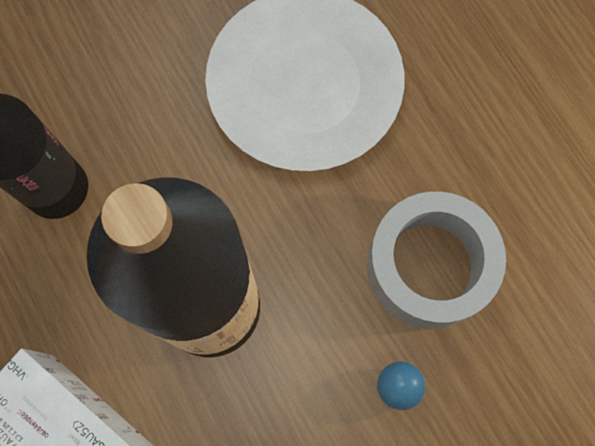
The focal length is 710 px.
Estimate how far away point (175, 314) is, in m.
0.387
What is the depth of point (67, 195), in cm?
61.7
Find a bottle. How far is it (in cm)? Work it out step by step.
Pixel: (175, 265)
Endpoints: (146, 330), (216, 196)
Size in pixels = √((216 − 146)² + (330 − 196)²) = 151 px
Physical size ≈ 8.4 cm
Distance = focal length × physical size ÷ size in pixels = 710 × 8.4 ÷ 151 = 39.5 cm
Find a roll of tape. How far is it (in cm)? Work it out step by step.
Pixel: (461, 226)
Endpoints: (372, 290), (497, 227)
Size in pixels = √((497 − 372)² + (290 − 227)²) = 140 px
Physical size ≈ 11.7 cm
Distance = focal length × physical size ÷ size in pixels = 710 × 11.7 ÷ 140 = 59.3 cm
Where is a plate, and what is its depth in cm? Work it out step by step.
Pixel: (305, 82)
Endpoints: (206, 85), (403, 85)
Size in pixels = 403 − 206 = 197 px
Physical size ≈ 18.4 cm
Distance = focal length × physical size ÷ size in pixels = 710 × 18.4 ÷ 197 = 66.3 cm
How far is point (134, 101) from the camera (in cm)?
68.0
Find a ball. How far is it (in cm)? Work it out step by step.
Pixel: (401, 386)
Endpoints: (377, 385), (425, 385)
Size in pixels = 425 − 377 = 48 px
Physical size ≈ 3.9 cm
Distance = focal length × physical size ÷ size in pixels = 710 × 3.9 ÷ 48 = 57.7 cm
